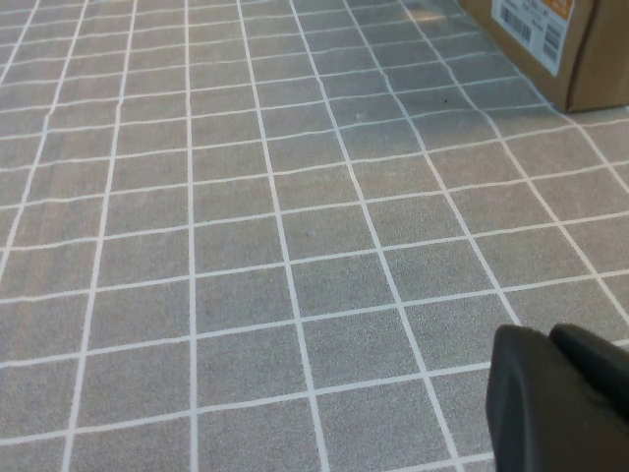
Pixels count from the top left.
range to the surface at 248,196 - 34.6 cm.
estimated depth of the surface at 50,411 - 24.8 cm.
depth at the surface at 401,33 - 49.5 cm.
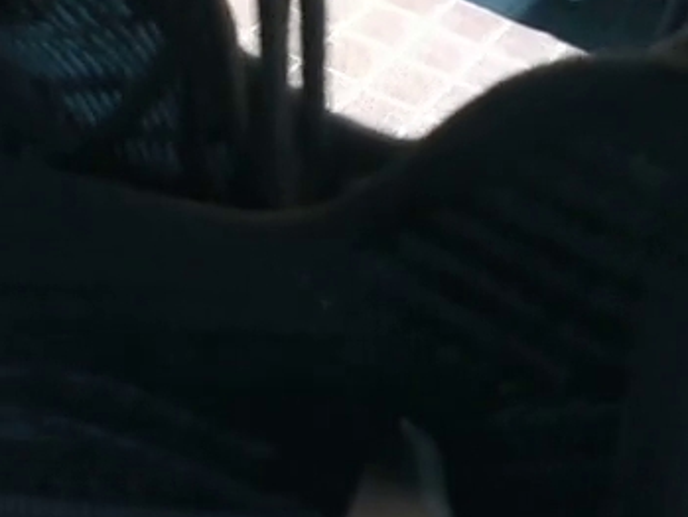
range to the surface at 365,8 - 62.7 cm.
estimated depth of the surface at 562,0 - 220.3 cm.
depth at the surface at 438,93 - 57.9 cm.
